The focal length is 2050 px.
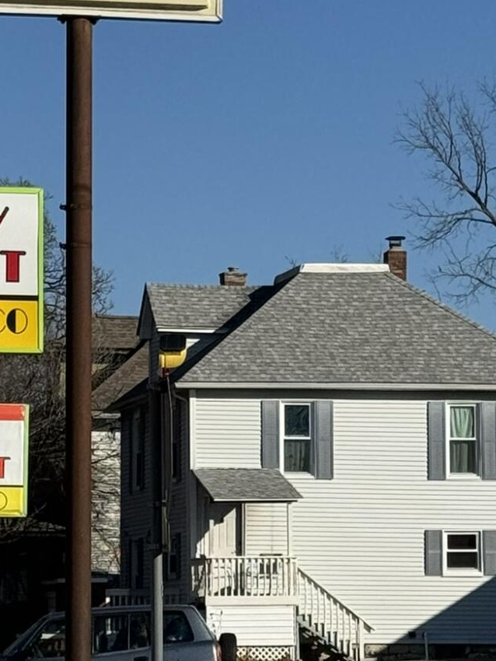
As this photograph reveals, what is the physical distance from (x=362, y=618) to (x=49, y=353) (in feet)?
40.2

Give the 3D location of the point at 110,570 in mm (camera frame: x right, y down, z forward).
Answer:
(-4719, 8254, 70171)

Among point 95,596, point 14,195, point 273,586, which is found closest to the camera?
point 14,195

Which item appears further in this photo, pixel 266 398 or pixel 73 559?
pixel 266 398

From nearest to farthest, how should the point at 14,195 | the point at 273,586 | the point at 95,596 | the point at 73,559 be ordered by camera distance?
1. the point at 73,559
2. the point at 14,195
3. the point at 273,586
4. the point at 95,596

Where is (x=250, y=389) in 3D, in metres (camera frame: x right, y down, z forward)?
(0.06, 1.39, 47.81)

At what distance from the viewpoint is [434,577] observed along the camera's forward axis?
48475mm

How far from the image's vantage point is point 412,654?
158ft

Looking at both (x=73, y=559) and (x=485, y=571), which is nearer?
(x=73, y=559)

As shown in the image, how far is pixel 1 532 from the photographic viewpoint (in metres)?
54.5

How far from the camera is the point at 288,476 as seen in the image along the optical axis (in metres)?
48.1

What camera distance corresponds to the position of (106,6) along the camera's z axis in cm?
1580

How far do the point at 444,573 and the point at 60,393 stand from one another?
12.9 metres

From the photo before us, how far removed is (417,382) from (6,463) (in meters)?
24.4

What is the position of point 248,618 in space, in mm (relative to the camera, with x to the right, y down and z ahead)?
(9, 6237, 44251)

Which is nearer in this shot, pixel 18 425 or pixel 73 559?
pixel 73 559

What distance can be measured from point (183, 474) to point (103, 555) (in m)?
22.6

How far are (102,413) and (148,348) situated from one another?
5.37 m

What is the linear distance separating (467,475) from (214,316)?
8.71 metres

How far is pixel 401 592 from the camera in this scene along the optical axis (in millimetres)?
48218

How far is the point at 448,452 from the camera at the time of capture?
48.9 m

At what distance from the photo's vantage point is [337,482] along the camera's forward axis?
158 feet

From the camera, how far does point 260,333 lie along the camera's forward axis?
162 feet
